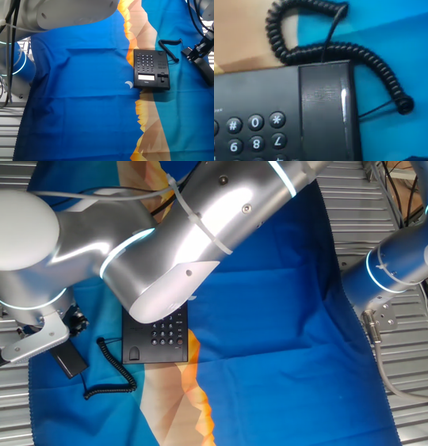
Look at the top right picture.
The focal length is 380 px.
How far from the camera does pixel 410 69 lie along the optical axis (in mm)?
314

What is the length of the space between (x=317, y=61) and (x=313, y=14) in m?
0.04

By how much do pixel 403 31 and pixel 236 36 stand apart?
0.14 meters

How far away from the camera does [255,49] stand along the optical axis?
1.067 feet

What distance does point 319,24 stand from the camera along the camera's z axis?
320mm

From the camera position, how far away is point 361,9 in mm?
314

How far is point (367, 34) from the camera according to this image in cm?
31.5

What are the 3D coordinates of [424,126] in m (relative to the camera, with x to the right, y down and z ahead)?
(0.088, 0.039, 0.317)

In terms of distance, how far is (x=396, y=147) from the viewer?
32.0 cm

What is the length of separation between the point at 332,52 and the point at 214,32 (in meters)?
0.10

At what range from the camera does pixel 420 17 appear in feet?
1.02

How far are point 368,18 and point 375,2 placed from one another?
1.5 centimetres

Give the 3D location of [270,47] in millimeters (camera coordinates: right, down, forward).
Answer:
(-42, -27, 322)

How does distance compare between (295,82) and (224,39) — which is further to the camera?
(224,39)

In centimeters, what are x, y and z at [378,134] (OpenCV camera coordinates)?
(4.9, 4.6, 32.1)

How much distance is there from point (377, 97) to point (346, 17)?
0.07m

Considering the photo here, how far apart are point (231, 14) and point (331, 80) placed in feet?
0.34

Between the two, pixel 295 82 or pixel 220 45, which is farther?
pixel 220 45

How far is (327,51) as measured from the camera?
30.8 cm

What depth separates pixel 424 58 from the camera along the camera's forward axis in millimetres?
312
